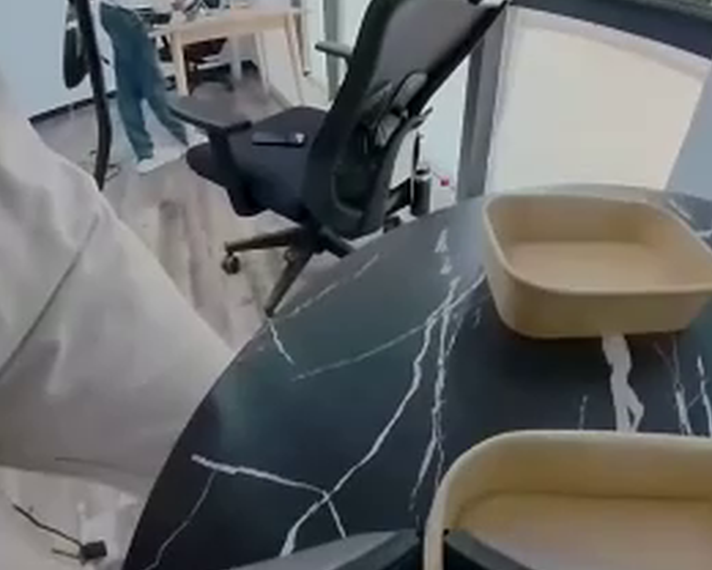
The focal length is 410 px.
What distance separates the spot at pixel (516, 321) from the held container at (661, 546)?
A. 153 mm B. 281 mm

A

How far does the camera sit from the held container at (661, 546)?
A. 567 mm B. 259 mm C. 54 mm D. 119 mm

D

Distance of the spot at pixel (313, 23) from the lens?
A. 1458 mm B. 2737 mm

B

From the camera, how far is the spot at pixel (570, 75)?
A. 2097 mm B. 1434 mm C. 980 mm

C

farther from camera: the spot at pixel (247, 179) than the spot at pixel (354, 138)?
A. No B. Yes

B

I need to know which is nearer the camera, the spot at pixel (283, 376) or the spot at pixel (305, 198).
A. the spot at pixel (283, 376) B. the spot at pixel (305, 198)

A

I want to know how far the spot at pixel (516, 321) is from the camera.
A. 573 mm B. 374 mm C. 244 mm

C

